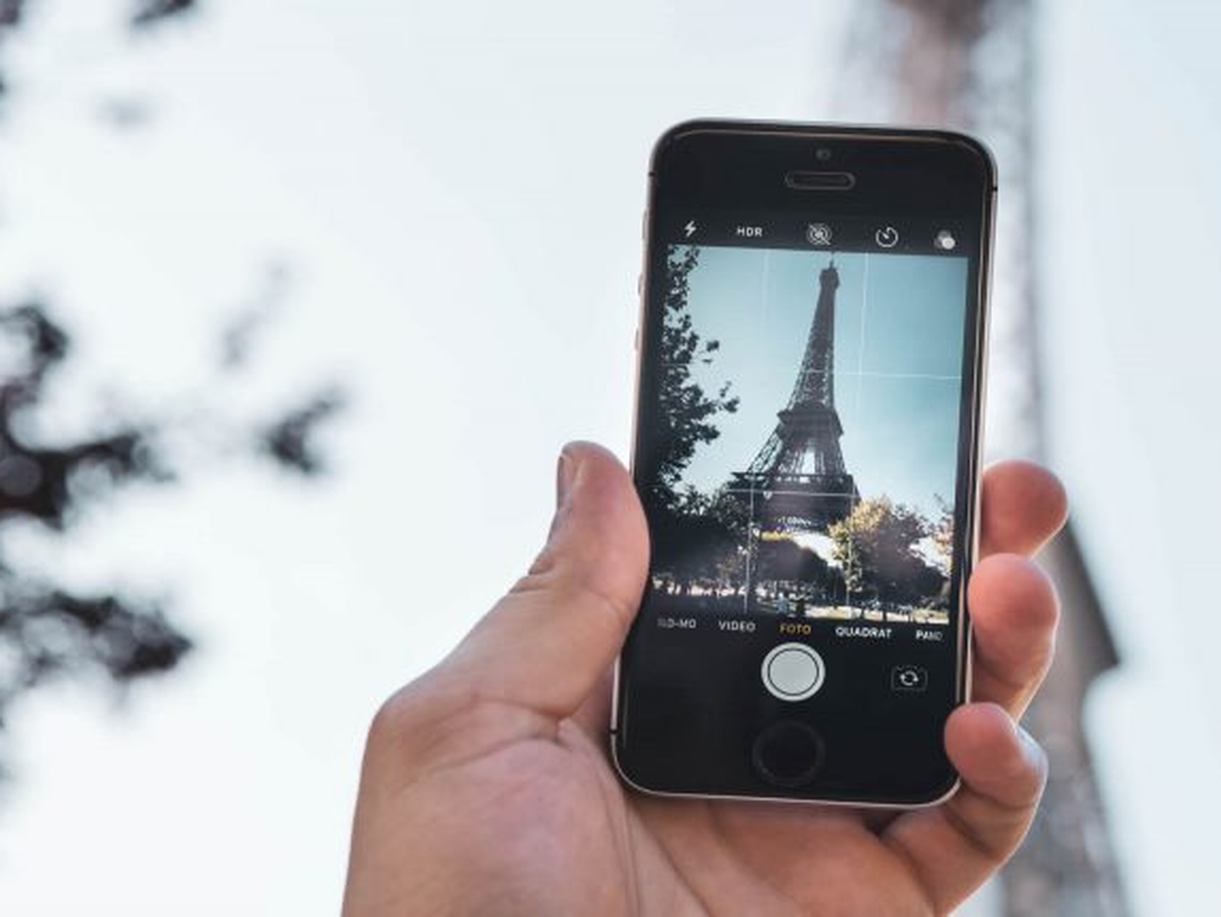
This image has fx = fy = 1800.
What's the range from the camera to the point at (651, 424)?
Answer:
33.2 centimetres
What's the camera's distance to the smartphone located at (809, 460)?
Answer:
33.0 centimetres
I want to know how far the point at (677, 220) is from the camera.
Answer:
33.8 centimetres
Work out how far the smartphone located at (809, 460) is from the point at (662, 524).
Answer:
2.9 centimetres
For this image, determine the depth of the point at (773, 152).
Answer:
34.1 centimetres
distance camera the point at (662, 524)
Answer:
32.8 centimetres
